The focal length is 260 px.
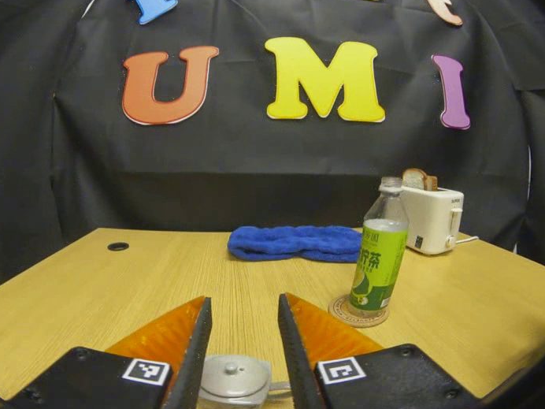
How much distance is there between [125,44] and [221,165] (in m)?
0.587

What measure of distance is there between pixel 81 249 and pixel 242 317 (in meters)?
0.435

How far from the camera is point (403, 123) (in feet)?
2.034

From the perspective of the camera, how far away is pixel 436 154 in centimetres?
64.0

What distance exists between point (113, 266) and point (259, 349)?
341 millimetres

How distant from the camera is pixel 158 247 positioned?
0.532m

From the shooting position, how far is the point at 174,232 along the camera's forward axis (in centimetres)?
64.6

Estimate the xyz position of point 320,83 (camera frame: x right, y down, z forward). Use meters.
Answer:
(0.139, -0.369, 0.604)

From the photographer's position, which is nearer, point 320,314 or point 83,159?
point 320,314

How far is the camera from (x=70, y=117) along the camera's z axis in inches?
22.26

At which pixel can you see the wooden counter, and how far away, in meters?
[94, 292], 0.304 meters

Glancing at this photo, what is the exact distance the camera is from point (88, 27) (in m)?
0.500

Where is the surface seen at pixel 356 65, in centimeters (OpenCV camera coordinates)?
(25.6, -44.7, 59.4)

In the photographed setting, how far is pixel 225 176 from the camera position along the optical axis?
630 mm

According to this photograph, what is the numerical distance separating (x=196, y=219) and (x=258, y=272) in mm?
293

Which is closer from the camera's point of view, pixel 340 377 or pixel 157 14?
pixel 340 377

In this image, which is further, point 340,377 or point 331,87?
point 331,87

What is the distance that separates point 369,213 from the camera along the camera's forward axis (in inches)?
11.26
